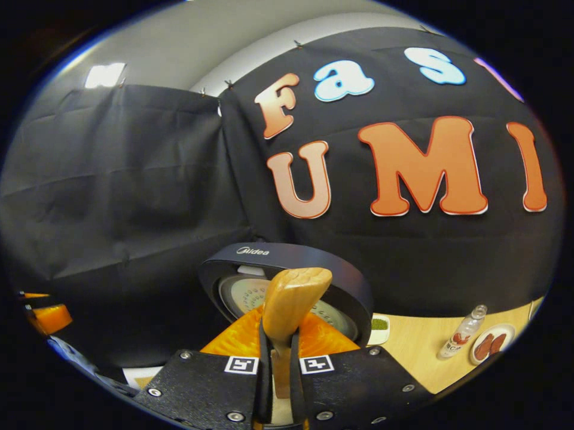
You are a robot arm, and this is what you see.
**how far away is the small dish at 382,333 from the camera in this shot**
Around 392 millimetres.

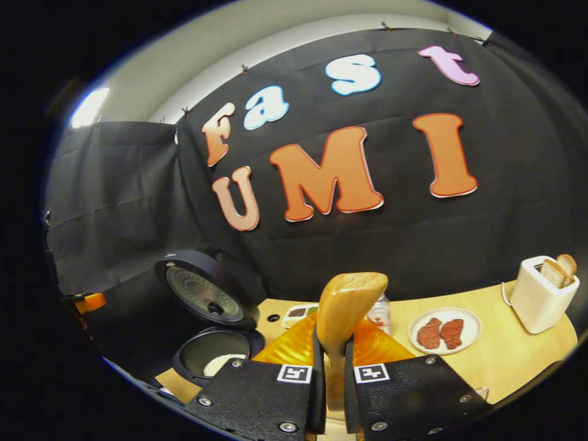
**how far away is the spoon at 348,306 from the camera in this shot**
Around 83 millimetres.

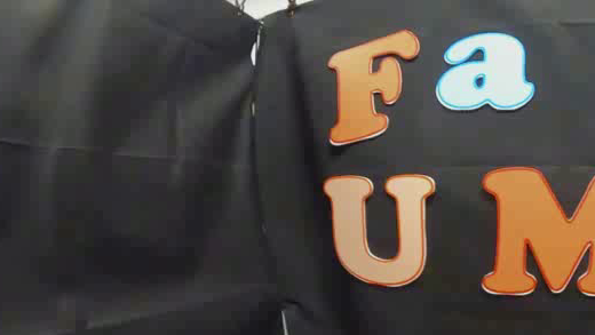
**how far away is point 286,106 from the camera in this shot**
Around 1216 millimetres.

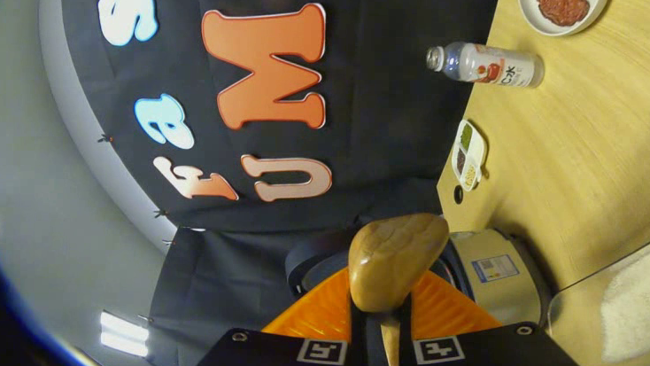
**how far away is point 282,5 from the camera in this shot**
Around 490 millimetres.

